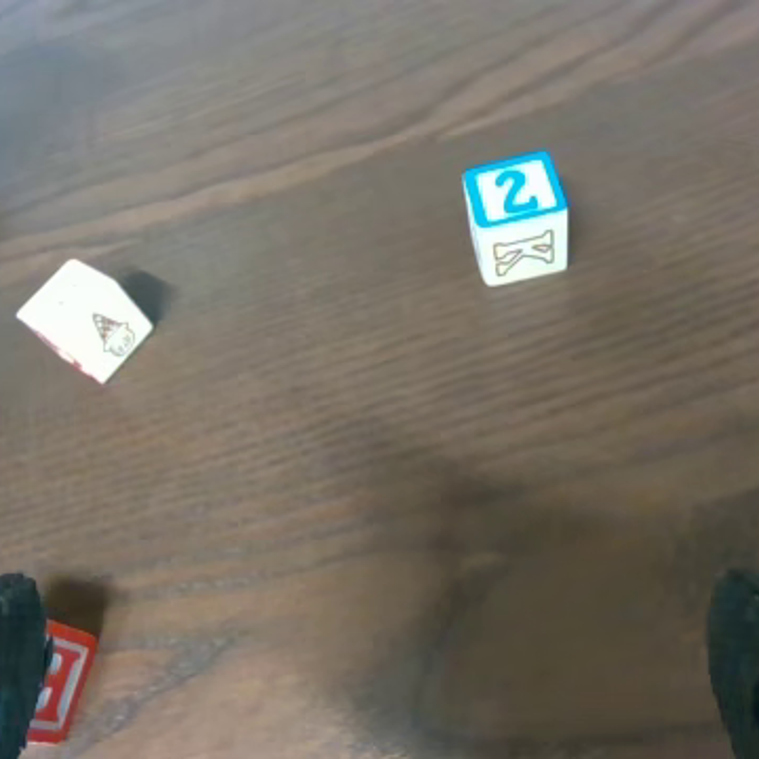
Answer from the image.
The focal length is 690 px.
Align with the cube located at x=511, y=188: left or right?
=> right
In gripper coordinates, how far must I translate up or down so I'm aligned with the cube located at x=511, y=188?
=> 3.4 centimeters up
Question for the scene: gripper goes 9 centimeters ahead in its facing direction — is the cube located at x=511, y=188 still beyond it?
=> yes
